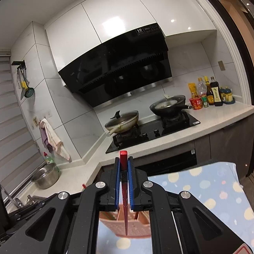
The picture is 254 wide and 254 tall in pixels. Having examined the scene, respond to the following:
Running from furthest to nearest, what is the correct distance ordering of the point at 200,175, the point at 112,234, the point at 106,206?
the point at 200,175 → the point at 112,234 → the point at 106,206

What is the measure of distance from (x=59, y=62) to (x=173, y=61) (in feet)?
3.600

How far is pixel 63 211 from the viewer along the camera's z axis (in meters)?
0.047

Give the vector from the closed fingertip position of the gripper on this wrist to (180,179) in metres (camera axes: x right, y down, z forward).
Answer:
(0.238, 0.188, 0.337)

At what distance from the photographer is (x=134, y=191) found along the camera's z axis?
72mm

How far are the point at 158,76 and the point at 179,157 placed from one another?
2.440ft

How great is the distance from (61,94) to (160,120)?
0.921 m

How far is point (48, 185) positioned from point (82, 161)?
1.125 ft

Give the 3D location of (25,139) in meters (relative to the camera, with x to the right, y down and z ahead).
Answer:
(-0.944, 0.107, 0.827)

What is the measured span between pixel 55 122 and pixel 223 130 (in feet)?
3.992

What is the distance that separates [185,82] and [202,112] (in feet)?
1.301

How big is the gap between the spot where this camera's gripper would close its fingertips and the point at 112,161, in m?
0.728

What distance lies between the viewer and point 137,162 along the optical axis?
31.61 inches

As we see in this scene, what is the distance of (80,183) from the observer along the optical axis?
640 millimetres

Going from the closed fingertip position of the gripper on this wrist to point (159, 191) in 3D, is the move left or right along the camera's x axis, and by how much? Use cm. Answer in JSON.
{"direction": "right", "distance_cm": 2.2}

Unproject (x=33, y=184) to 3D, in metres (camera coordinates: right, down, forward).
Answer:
(-0.800, 0.487, 0.718)

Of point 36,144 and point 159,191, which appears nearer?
point 159,191

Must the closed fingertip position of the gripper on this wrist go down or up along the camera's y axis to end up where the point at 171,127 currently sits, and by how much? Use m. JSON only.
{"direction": "up", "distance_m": 0.038}

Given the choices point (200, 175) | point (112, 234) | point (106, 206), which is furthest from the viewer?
point (200, 175)

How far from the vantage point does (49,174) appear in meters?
0.708

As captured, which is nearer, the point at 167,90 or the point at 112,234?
the point at 112,234

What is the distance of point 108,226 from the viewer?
0.920 ft

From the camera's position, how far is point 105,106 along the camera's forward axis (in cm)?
132.3

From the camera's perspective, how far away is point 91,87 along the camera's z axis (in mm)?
1045

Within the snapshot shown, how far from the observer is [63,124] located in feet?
2.646

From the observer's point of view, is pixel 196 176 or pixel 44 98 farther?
pixel 44 98

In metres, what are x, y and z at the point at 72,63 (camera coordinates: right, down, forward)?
(-0.432, -0.517, 0.802)
